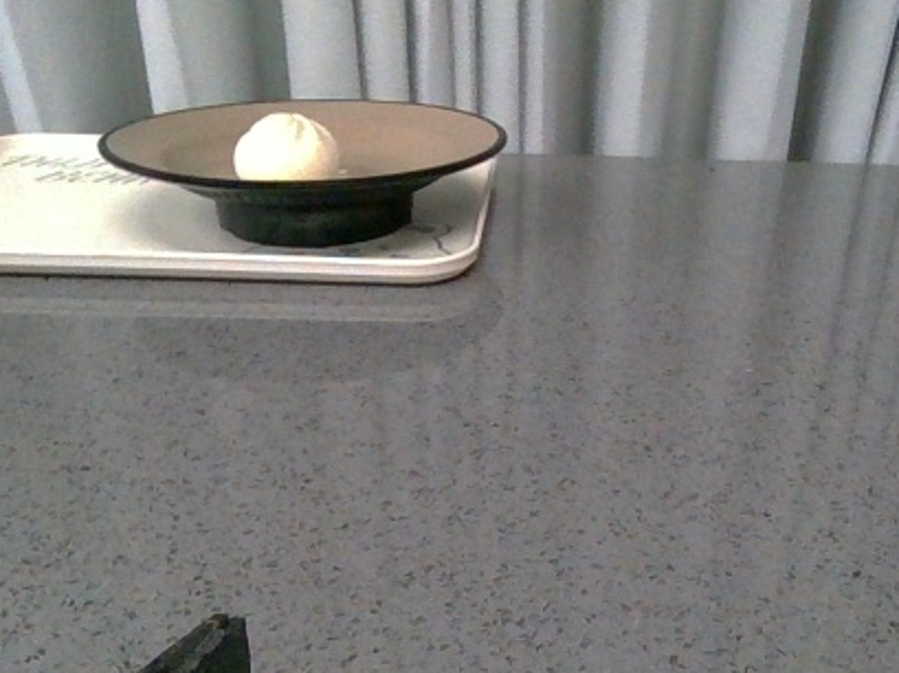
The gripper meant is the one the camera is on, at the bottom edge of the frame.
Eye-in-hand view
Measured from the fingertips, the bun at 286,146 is 426 millimeters away.
